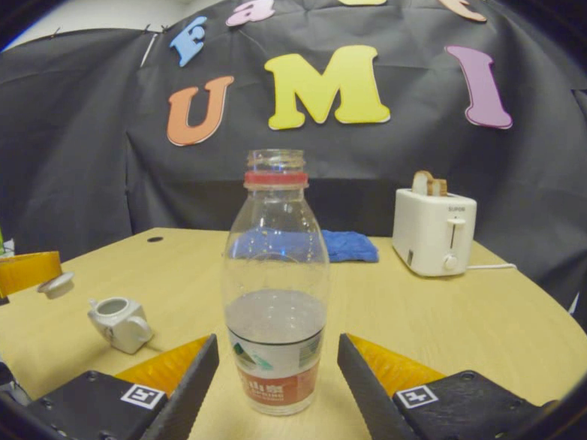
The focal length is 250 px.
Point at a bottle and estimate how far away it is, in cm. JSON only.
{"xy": [274, 258], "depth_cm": 11.3}
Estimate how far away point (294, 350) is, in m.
0.126
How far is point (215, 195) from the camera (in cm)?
83.3
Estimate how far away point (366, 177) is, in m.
0.580
